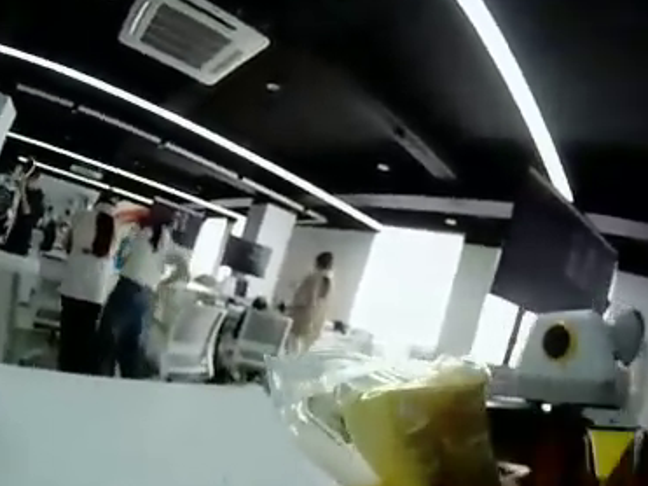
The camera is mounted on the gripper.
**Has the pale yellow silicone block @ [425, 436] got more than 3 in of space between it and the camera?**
Yep.

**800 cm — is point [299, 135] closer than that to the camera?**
Yep.

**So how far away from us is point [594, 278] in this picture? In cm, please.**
87.3 cm.

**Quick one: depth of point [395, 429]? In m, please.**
0.100 m.

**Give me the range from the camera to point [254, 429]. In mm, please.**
872 mm.

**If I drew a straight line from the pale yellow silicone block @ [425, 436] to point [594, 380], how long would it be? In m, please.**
0.165 m.

